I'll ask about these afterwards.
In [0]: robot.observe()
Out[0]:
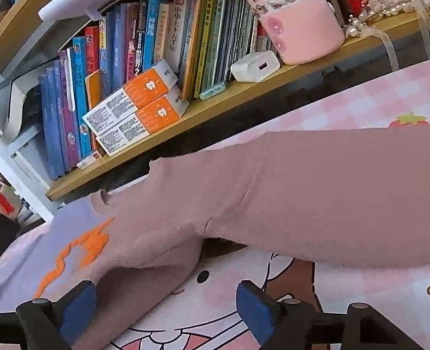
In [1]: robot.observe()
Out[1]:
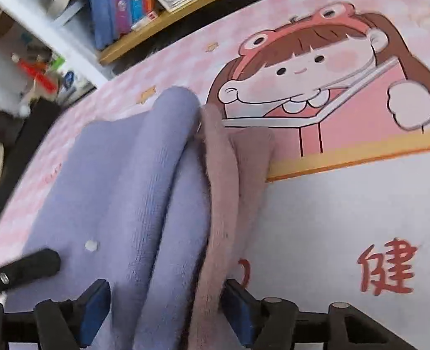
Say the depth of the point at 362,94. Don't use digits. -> eight inches
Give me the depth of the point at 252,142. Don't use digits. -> nine inches
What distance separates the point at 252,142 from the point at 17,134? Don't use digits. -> twenty-six inches
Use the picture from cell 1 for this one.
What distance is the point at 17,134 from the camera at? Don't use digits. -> twenty-five inches
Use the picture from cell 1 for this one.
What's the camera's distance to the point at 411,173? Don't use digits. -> six inches
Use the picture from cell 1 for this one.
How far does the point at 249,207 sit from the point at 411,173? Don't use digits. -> four inches
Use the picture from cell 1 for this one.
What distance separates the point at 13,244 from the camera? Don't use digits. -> sixteen inches
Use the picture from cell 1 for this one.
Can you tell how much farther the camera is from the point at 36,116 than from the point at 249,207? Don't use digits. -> twenty inches
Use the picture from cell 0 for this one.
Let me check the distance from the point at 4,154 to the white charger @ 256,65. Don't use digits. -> nineteen inches
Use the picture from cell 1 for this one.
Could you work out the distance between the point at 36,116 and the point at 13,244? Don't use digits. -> sixteen inches
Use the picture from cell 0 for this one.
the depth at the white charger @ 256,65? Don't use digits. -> fourteen inches
